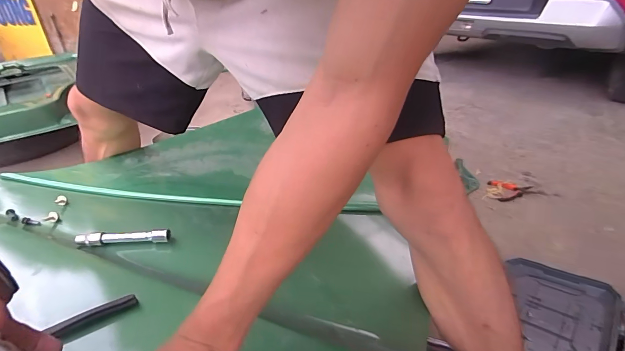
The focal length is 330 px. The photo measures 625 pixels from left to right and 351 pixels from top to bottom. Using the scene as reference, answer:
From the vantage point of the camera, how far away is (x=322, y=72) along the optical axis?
0.250 m

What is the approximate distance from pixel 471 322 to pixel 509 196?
33.29 inches

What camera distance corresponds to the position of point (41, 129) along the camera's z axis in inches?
44.65

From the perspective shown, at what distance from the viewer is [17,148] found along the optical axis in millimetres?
1394

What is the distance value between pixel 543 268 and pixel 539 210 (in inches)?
10.45

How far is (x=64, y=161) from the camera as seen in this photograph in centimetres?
140.5

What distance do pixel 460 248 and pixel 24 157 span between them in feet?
5.655

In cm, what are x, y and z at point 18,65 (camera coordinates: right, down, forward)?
(-143.8, -53.8, 162.5)

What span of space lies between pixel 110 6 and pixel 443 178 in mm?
501

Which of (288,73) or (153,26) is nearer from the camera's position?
(288,73)

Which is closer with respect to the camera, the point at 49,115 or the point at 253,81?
the point at 253,81

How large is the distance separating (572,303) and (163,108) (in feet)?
3.147

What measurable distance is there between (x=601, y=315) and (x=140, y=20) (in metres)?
1.017

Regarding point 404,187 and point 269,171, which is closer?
point 269,171

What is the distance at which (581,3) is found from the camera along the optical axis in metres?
1.635

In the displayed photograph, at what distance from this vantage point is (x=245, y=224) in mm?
290

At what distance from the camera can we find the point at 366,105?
23.5 cm

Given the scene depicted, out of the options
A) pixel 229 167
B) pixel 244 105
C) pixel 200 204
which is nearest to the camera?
pixel 200 204

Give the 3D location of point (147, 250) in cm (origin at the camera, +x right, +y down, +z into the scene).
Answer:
(-25.9, 11.8, 52.2)

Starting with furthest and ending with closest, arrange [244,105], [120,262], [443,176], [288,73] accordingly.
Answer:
[244,105]
[120,262]
[288,73]
[443,176]

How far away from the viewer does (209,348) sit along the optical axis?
299 mm

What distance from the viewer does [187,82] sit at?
511 mm

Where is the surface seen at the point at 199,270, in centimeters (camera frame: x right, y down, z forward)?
(-18.3, 15.4, 54.1)
